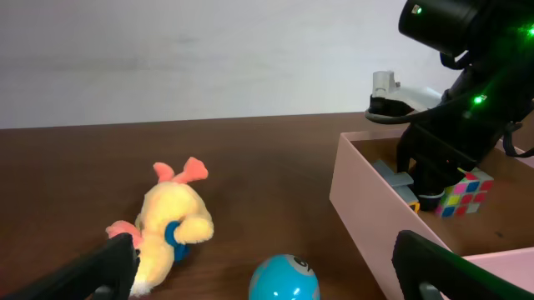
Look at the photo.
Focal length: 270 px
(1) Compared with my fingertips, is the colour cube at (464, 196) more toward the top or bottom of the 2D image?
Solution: The colour cube at (464, 196) is nearer the top of the 2D image than the fingertips.
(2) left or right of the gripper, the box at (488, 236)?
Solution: It's right for the box at (488, 236).
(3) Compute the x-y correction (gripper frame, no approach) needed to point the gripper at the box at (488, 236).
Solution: You'd move 26.8cm right and 16.5cm down.
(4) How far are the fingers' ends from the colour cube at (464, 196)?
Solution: About 34.9cm straight-line.
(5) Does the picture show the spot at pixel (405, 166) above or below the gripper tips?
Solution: In the picture, the spot at pixel (405, 166) is above the gripper tips.
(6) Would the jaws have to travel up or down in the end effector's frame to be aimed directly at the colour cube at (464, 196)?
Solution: Move the gripper down.
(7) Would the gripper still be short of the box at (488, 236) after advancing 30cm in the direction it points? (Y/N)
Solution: N
